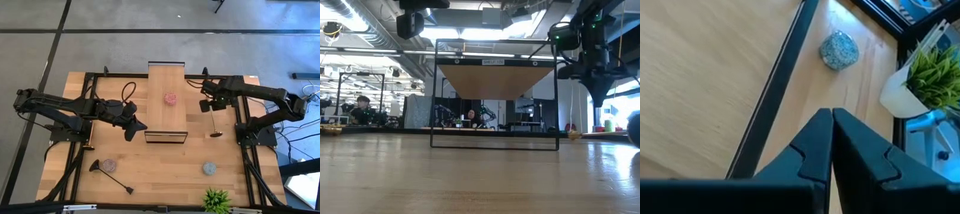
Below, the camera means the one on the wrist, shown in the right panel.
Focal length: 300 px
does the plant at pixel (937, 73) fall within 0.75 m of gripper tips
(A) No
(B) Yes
B
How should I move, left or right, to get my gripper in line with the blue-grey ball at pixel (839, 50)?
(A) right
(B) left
A
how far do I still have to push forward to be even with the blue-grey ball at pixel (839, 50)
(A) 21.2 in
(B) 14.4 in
B
